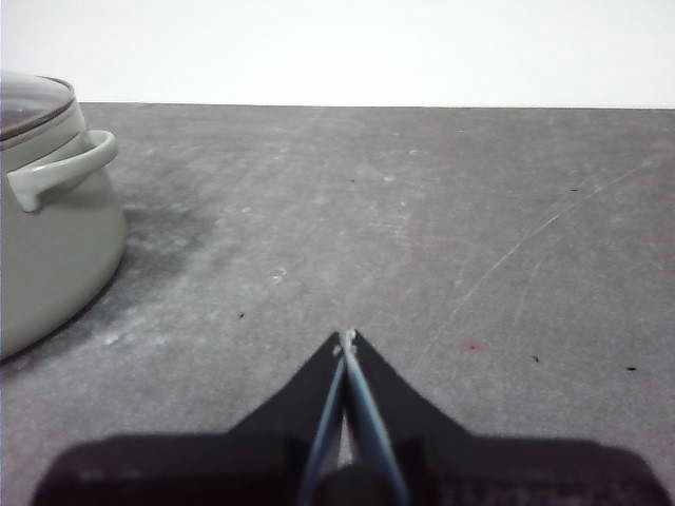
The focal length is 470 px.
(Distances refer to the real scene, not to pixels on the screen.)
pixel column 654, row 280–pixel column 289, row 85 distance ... 0.611 metres.
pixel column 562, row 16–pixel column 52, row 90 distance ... 0.616 metres.
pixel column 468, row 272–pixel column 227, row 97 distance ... 0.607 metres.
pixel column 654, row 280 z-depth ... 0.343 metres.
